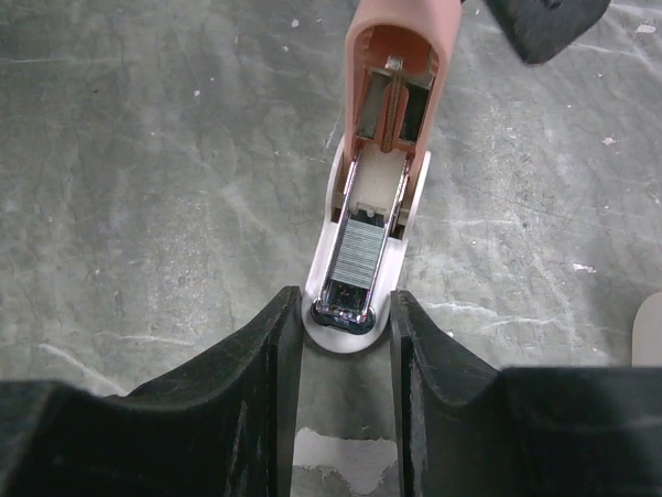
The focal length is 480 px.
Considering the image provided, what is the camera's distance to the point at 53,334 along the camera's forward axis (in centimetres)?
16.0

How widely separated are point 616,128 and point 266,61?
128mm

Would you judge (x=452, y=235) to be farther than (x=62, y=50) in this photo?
No

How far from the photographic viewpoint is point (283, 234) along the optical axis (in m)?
0.161

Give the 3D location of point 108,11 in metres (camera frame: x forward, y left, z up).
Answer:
(0.184, 0.084, 0.089)

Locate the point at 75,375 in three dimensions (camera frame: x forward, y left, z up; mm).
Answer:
(157, 80, -40)

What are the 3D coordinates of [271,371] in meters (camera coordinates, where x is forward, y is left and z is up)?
(0.084, 0.010, -0.021)

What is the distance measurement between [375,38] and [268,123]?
7.4 cm

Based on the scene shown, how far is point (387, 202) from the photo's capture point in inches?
5.29

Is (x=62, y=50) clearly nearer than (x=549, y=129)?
No

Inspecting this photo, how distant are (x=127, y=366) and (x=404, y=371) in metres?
0.108

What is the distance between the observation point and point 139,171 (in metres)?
0.170

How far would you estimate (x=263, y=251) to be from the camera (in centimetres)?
16.0

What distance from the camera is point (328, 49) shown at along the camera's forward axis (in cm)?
17.5

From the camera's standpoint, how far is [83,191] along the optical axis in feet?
0.557

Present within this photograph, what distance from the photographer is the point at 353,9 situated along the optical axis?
0.177 m

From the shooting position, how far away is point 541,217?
0.155 m

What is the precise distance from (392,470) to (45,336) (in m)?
0.162

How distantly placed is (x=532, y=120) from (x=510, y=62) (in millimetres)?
24

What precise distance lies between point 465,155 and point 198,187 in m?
0.092

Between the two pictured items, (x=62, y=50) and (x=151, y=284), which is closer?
(x=151, y=284)
